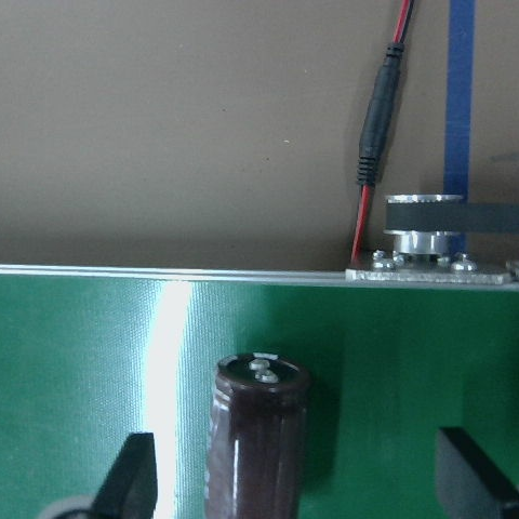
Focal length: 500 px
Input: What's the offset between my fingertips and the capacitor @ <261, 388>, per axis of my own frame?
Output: 0.010 m left, 0.022 m up, 0.010 m back.
